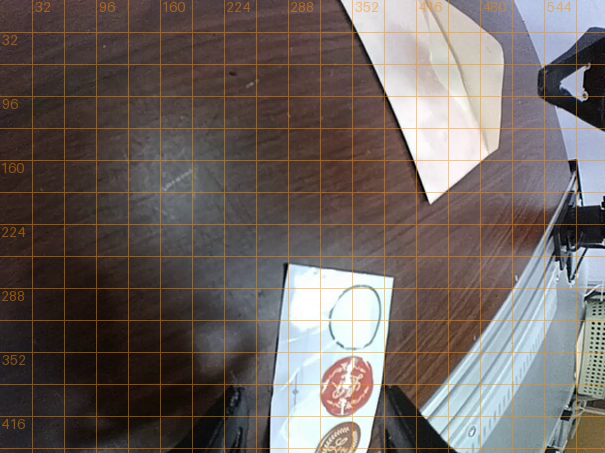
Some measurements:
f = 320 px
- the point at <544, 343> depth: 33.5 centimetres
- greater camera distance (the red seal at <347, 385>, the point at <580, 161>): the point at <580, 161>
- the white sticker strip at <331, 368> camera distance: 14.2 centimetres
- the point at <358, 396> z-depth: 15.1 centimetres
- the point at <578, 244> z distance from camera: 38.3 centimetres
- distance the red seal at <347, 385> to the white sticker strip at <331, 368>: 1.6 centimetres
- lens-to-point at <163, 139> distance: 10.5 centimetres
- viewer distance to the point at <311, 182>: 14.1 centimetres
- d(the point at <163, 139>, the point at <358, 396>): 15.1 centimetres
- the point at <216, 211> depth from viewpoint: 11.7 centimetres
